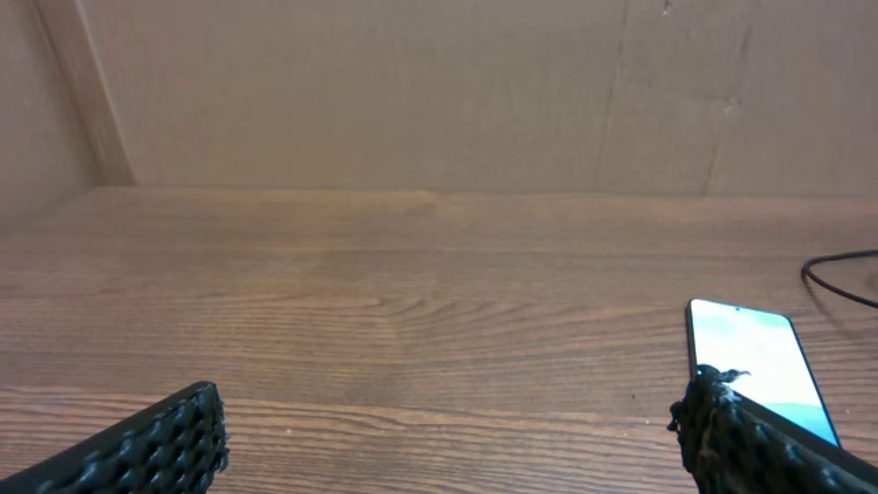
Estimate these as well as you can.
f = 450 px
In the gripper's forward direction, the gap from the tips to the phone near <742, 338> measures 8.1 inches.
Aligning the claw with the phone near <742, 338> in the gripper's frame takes 9.2 inches to the right and 5.5 inches down.
